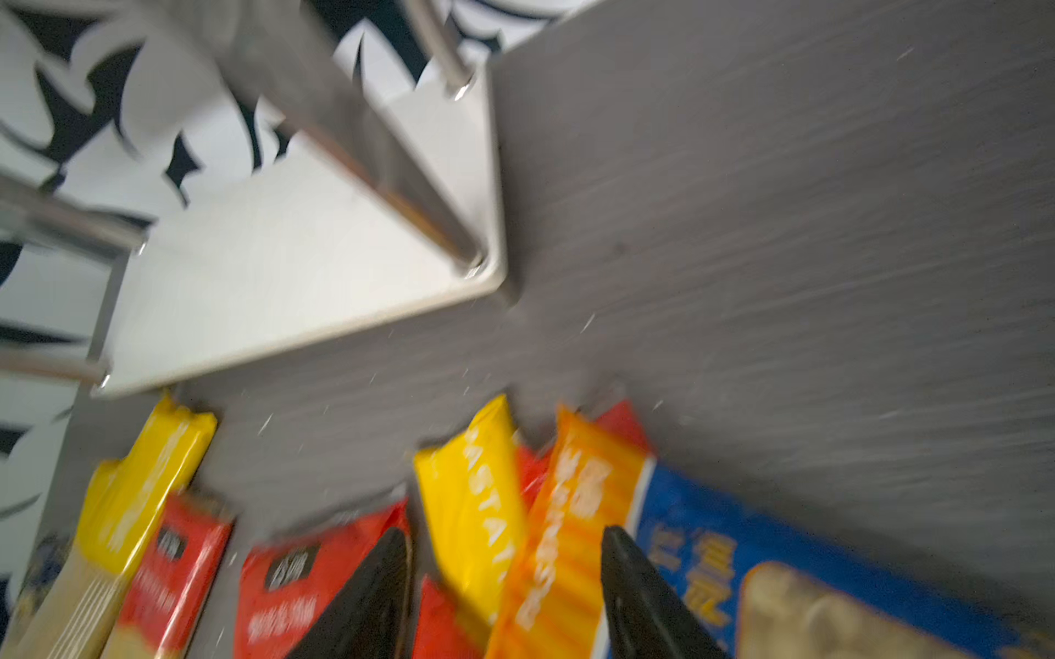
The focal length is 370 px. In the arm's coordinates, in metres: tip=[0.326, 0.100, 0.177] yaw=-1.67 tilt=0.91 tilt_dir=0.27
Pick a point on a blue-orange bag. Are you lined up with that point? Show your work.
Blue-orange bag: pixel (571, 542)
Where the gripper would land if it went straight down: (618, 509)
Offset right in the picture: about -0.014 m
Offset up in the picture: about -0.011 m
Picture right, in the arm's axes = (cos(yaw), sin(yaw)) = (cos(-1.67), sin(-1.67)) = (-0.099, -0.995)
Picture up, in the arm's axes = (-sin(yaw), cos(yaw)) = (0.995, -0.099)
Move = offset right * picture right + offset up * picture up = -0.014 * (-0.099, -0.995) + (-0.011) * (0.995, -0.099) = (-0.010, 0.015) m
Target = tip + move = (0.326, 0.100) + (-0.010, 0.015) = (0.316, 0.115) m
Length of the move = sqrt((-0.010)^2 + 0.015^2) = 0.018 m
Lined up (within 0.02 m)? 0.018 < 0.02, so yes
